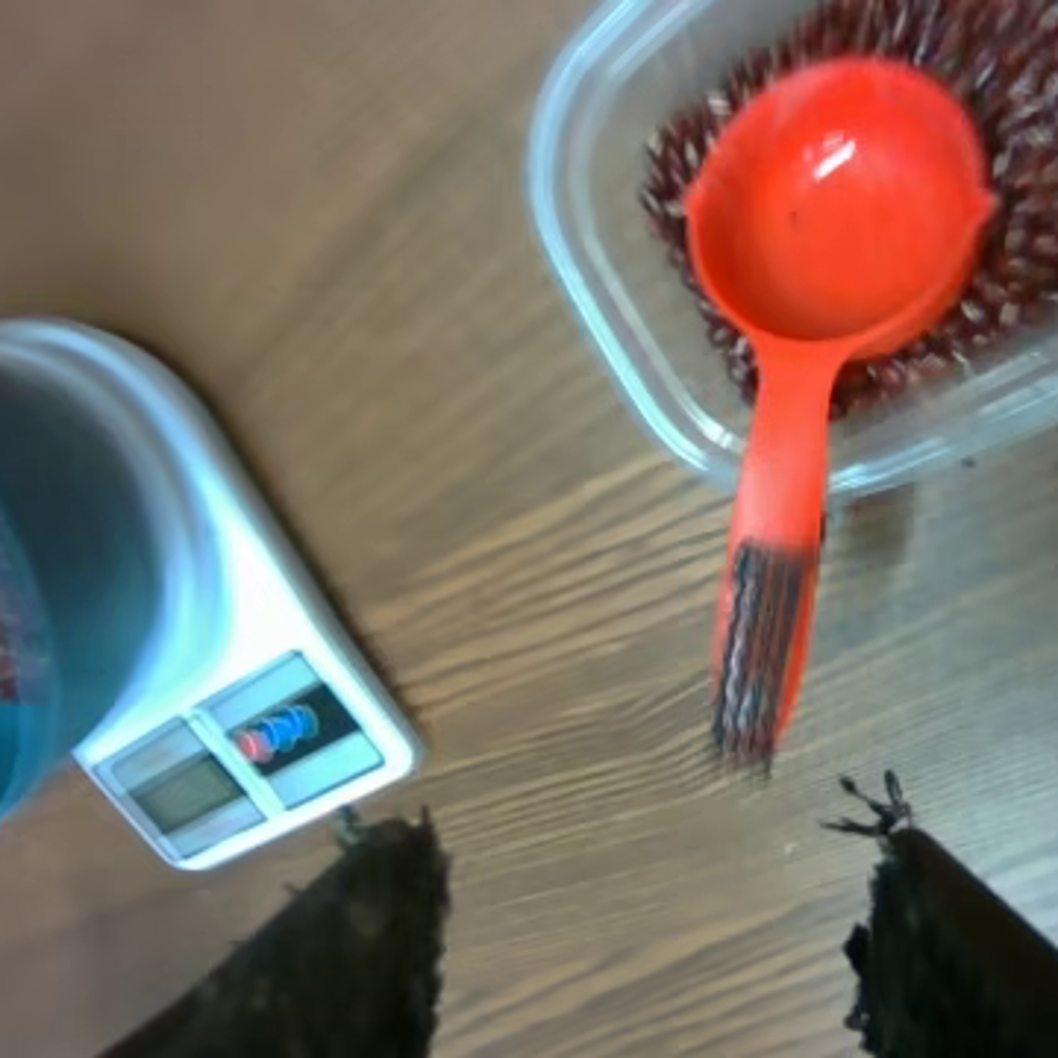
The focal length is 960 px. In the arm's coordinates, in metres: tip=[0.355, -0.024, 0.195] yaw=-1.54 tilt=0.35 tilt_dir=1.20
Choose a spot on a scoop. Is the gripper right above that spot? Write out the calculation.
Scoop: at (839, 201)
Spot straight below the gripper: (897, 456)
Gap right in the picture ≈ -0.015 m
Gap up in the picture ≈ 0.069 m
Picture right, in the arm's axes = (cos(yaw), sin(yaw)) = (cos(-1.54), sin(-1.54)) = (0.031, -1.000)
Picture up, in the arm's axes = (-sin(yaw), cos(yaw)) = (1.000, 0.031)
Move = gap right · picture right + gap up · picture up = -0.015 · (0.031, -1.000) + 0.069 · (1.000, 0.031) = (0.069, 0.017) m
Target = tip + move = (0.355, -0.024) + (0.069, 0.017) = (0.424, -0.007) m
Distance to move = √(0.069² + 0.017²) = 0.071 m
Lined up (within 0.02 m)? 0.071 ≥ 0.02, so no
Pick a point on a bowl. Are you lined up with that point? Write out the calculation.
Bowl: at (650, 54)
Spot straight below the gripper: (897, 456)
Gap right in the picture ≈ -0.051 m
Gap up in the picture ≈ 0.099 m
Picture right, in the arm's axes = (cos(yaw), sin(yaw)) = (cos(-1.54), sin(-1.54)) = (0.031, -1.000)
Picture up, in the arm's axes = (-sin(yaw), cos(yaw)) = (1.000, 0.031)
Move = gap right · picture right + gap up · picture up = -0.051 · (0.031, -1.000) + 0.099 · (1.000, 0.031) = (0.097, 0.054) m
Target = tip + move = (0.355, -0.024) + (0.097, 0.054) = (0.452, 0.030) m
Distance to move = √(0.097² + 0.054²) = 0.111 m
Lined up (within 0.02 m)? 0.111 ≥ 0.02, so no
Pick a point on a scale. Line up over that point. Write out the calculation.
Scale: at (251, 736)
Spot straight below the gripper: (897, 456)
Gap right in the picture ≈ -0.236 m
Gap up in the picture ≈ -0.126 m
Picture right, in the arm's axes = (cos(yaw), sin(yaw)) = (cos(-1.54), sin(-1.54)) = (0.031, -1.000)
Picture up, in the arm's axes = (-sin(yaw), cos(yaw)) = (1.000, 0.031)
Move = gap right · picture right + gap up · picture up = -0.236 · (0.031, -1.000) + (-0.126) · (1.000, 0.031) = (-0.133, 0.232) m
Target = tip + move = (0.355, -0.024) + (-0.133, 0.232) = (0.222, 0.208) m
Distance to move = √((-0.133)² + 0.232²) = 0.267 m
Lined up before the move (within 0.02 m)? 0.267 ≥ 0.02, so no
